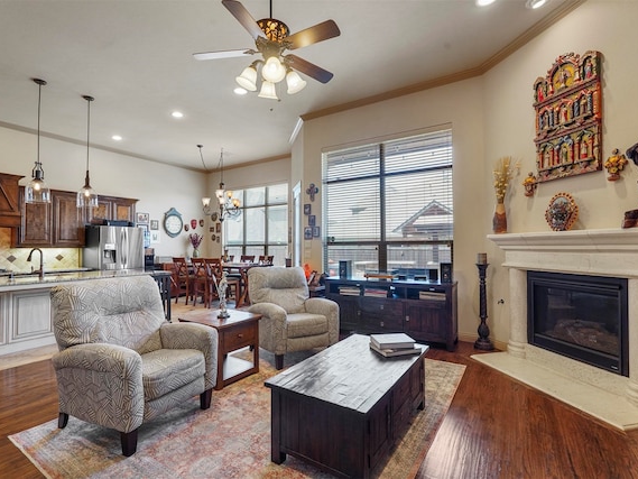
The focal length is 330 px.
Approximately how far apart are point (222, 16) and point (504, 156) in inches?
132

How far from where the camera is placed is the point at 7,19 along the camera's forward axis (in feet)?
9.89

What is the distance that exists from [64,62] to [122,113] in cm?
154

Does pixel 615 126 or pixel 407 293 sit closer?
pixel 615 126

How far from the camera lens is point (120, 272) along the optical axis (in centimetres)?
498

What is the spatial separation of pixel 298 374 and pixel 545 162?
10.5 feet

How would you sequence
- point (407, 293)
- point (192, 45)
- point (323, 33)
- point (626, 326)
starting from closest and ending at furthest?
point (323, 33) < point (626, 326) < point (192, 45) < point (407, 293)

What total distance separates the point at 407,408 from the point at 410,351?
38cm

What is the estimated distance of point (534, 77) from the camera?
348cm

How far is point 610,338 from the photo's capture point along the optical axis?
2846 mm

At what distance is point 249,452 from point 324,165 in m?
4.28

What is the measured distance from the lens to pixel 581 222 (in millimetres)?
3048

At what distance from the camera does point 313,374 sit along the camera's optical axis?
205 centimetres

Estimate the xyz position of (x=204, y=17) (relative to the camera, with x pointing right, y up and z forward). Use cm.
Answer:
(-108, 209, 305)

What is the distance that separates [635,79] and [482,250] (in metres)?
2.12

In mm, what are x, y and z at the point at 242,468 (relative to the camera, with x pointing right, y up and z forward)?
(-433, -1293, 1835)

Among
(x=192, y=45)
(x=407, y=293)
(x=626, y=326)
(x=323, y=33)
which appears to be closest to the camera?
(x=323, y=33)

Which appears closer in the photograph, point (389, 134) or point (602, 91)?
point (602, 91)

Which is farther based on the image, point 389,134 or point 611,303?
point 389,134

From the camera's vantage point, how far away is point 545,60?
132 inches

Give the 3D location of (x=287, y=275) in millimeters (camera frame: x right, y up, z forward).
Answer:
(-395, -447, 4050)

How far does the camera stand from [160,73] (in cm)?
404

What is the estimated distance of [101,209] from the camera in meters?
6.58
